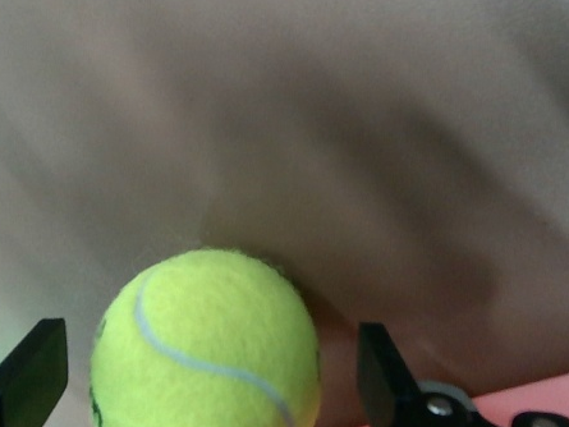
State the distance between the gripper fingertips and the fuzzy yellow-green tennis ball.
1.8 inches
